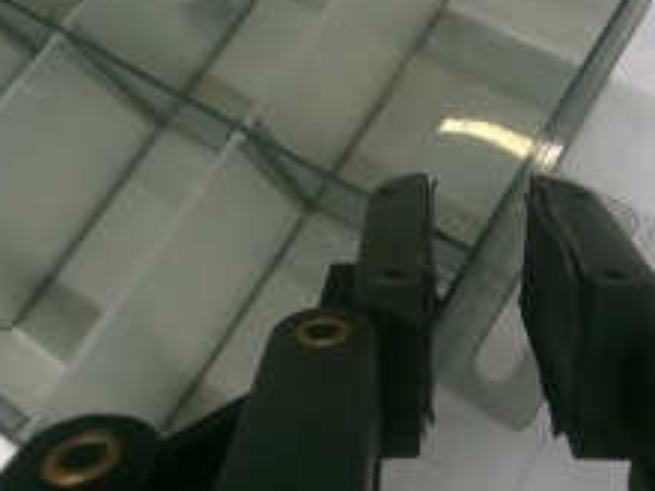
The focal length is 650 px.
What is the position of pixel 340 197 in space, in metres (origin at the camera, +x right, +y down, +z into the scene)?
(0.003, -0.009, 0.125)

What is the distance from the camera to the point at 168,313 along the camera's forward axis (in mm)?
130

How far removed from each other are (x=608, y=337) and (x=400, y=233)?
0.03 metres

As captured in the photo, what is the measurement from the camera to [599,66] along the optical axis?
9.8 centimetres

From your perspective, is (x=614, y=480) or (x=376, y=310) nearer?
(x=376, y=310)

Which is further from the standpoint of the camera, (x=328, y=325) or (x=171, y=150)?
(x=171, y=150)

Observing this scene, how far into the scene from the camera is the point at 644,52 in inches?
5.73

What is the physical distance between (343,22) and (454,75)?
39mm

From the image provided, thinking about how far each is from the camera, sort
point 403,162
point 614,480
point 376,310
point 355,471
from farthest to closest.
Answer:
1. point 403,162
2. point 614,480
3. point 376,310
4. point 355,471

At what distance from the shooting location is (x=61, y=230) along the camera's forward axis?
6.55 inches

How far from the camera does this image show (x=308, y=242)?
0.505 ft

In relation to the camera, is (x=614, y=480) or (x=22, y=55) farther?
(x=22, y=55)

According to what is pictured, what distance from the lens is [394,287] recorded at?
0.07 m

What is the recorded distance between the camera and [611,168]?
140 mm

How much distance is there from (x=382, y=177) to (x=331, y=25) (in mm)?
41

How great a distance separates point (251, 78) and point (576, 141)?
8.4cm

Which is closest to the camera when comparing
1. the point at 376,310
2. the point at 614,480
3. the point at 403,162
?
the point at 376,310

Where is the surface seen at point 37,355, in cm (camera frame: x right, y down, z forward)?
(-6.7, 2.6, 16.6)

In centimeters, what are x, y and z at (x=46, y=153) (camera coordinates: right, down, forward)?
(-6.0, -2.0, 15.0)

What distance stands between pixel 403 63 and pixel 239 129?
0.193 ft

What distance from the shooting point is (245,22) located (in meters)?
0.18

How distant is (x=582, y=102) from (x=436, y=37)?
77mm

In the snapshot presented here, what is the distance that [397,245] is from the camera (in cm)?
8.1
